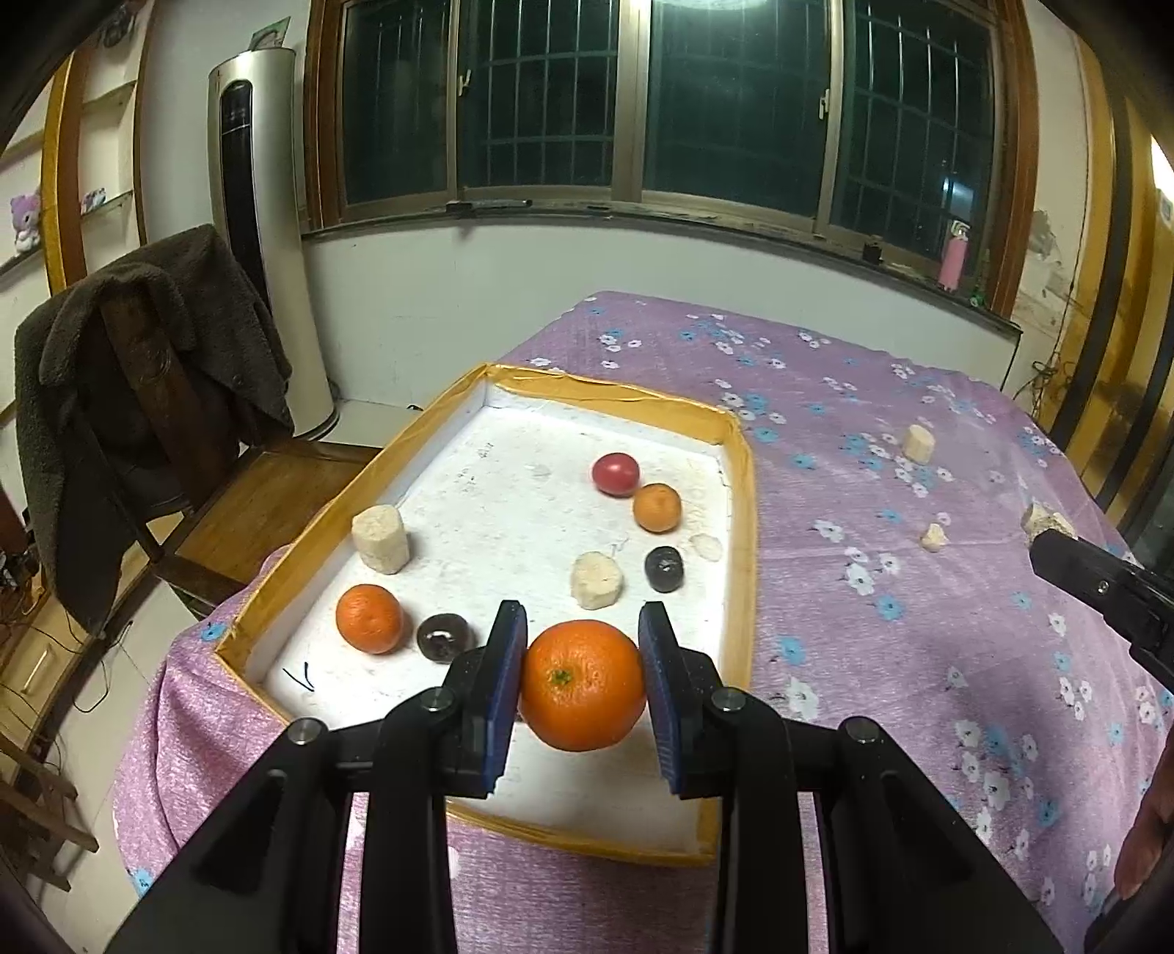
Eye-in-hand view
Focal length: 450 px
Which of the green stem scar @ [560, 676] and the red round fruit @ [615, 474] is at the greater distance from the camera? The red round fruit
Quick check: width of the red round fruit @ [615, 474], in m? 0.032 meters
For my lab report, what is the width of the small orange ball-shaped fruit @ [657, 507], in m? 0.031 meters
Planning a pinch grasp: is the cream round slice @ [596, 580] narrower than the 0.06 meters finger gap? Yes
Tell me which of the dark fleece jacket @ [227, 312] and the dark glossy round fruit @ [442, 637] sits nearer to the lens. The dark glossy round fruit
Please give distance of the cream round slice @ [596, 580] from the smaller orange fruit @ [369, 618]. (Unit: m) 0.117 meters
